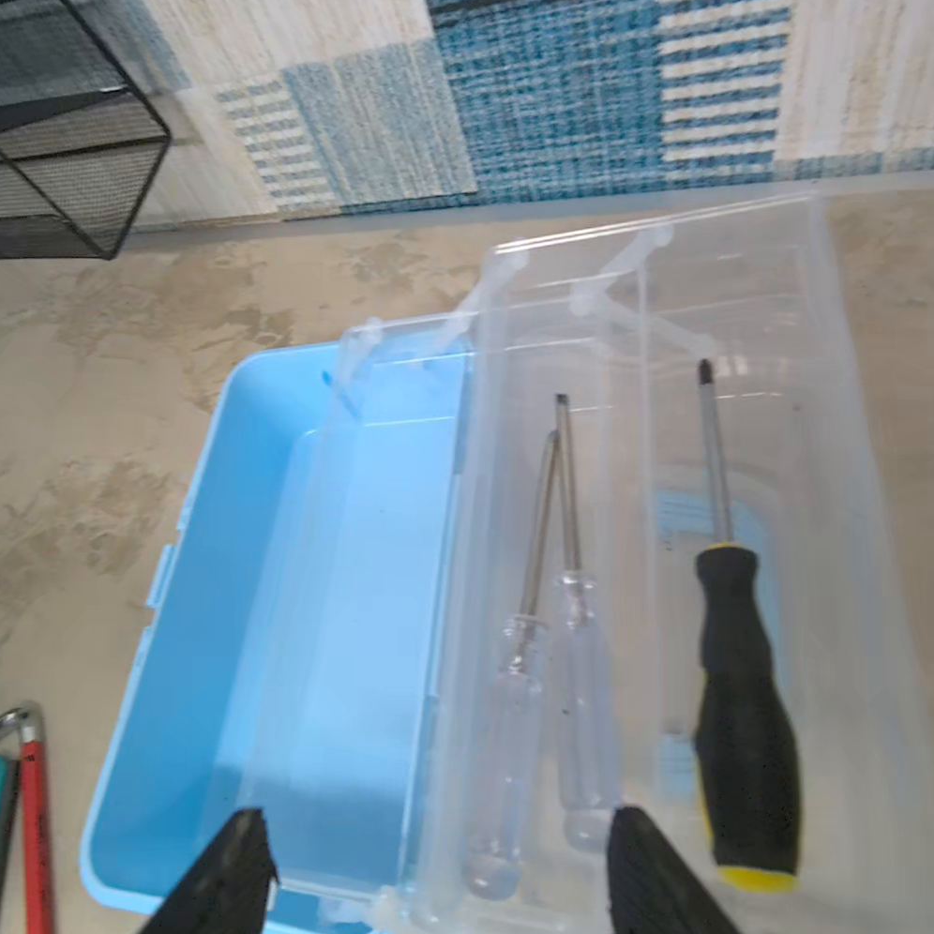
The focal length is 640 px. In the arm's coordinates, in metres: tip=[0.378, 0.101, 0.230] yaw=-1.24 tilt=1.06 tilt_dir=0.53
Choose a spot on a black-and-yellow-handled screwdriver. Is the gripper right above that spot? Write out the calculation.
Black-and-yellow-handled screwdriver: at (745, 697)
Spot straight below the gripper: (549, 880)
Gap right in the picture ≈ 0.057 m
Gap up in the picture ≈ 0.037 m
Picture right, in the arm's axes = (cos(yaw), sin(yaw)) = (cos(-1.24), sin(-1.24)) = (0.325, -0.946)
Picture up, in the arm's axes = (-sin(yaw), cos(yaw)) = (0.946, 0.325)
Move = gap right × picture right + gap up × picture up = 0.057 × (0.325, -0.946) + 0.037 × (0.946, 0.325) = (0.054, -0.042) m
Target = tip + move = (0.378, 0.101) + (0.054, -0.042) = (0.432, 0.059) m
Length of the move = √(0.054² + (-0.042)²) = 0.068 m
Lined up (within 0.02 m)? 0.068 ≥ 0.02, so no
